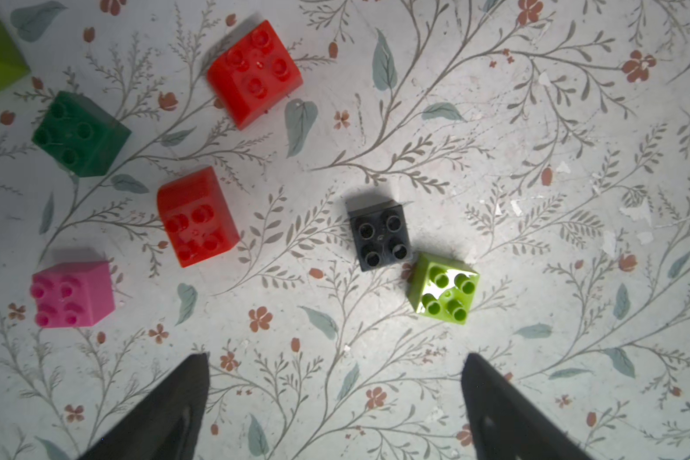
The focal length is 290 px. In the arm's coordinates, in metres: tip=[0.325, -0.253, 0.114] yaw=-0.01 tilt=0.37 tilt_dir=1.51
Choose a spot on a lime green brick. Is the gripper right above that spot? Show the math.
Lime green brick: pixel (444, 283)
Where the gripper would land: (328, 268)
Error right in the picture ≈ 0.067 m
Error up in the picture ≈ -0.001 m
Picture right, in the arm's axes = (cos(yaw), sin(yaw)) = (cos(-0.01), sin(-0.01)) = (1.000, -0.010)
Picture up, in the arm's axes = (-sin(yaw), cos(yaw)) = (0.010, 1.000)
Move = error right × picture right + error up × picture up = 0.067 × (1.000, -0.010) + (-0.001) × (0.010, 1.000) = (0.067, -0.002) m
New position = tip + move = (0.325, -0.253) + (0.067, -0.002) = (0.392, -0.255) m
Length of the move = √(0.067² + (-0.002)²) = 0.067 m
Lined up (within 0.02 m)? 0.067 ≥ 0.02, so no
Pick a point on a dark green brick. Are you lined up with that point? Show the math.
Dark green brick: pixel (79, 133)
Where the gripper would land: (328, 268)
Error right in the picture ≈ -0.134 m
Error up in the picture ≈ 0.079 m
Picture right, in the arm's axes = (cos(yaw), sin(yaw)) = (cos(-0.01), sin(-0.01)) = (1.000, -0.010)
Picture up, in the arm's axes = (-sin(yaw), cos(yaw)) = (0.010, 1.000)
Move = error right × picture right + error up × picture up = -0.134 × (1.000, -0.010) + 0.079 × (0.010, 1.000) = (-0.133, 0.080) m
New position = tip + move = (0.325, -0.253) + (-0.133, 0.080) = (0.192, -0.173) m
Length of the move = √((-0.133)² + 0.080²) = 0.155 m
Lined up (within 0.02 m)? 0.155 ≥ 0.02, so no
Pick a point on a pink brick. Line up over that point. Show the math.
Pink brick: pixel (70, 288)
Where the gripper would land: (328, 268)
Error right in the picture ≈ -0.149 m
Error up in the picture ≈ -0.003 m
Picture right, in the arm's axes = (cos(yaw), sin(yaw)) = (cos(-0.01), sin(-0.01)) = (1.000, -0.010)
Picture up, in the arm's axes = (-sin(yaw), cos(yaw)) = (0.010, 1.000)
Move = error right × picture right + error up × picture up = -0.149 × (1.000, -0.010) + (-0.003) × (0.010, 1.000) = (-0.149, -0.002) m
New position = tip + move = (0.325, -0.253) + (-0.149, -0.002) = (0.176, -0.255) m
Length of the move = √((-0.149)² + (-0.002)²) = 0.149 m
Already lined up (within 0.02 m)? 0.149 ≥ 0.02, so no
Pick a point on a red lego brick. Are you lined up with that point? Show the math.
Red lego brick: pixel (254, 75)
Where the gripper would land: (328, 268)
Error right in the picture ≈ -0.039 m
Error up in the picture ≈ 0.108 m
Picture right, in the arm's axes = (cos(yaw), sin(yaw)) = (cos(-0.01), sin(-0.01)) = (1.000, -0.010)
Picture up, in the arm's axes = (-sin(yaw), cos(yaw)) = (0.010, 1.000)
Move = error right × picture right + error up × picture up = -0.039 × (1.000, -0.010) + 0.108 × (0.010, 1.000) = (-0.038, 0.108) m
New position = tip + move = (0.325, -0.253) + (-0.038, 0.108) = (0.287, -0.145) m
Length of the move = √((-0.038)² + 0.108²) = 0.114 m
Lined up (within 0.02 m)? 0.114 ≥ 0.02, so no
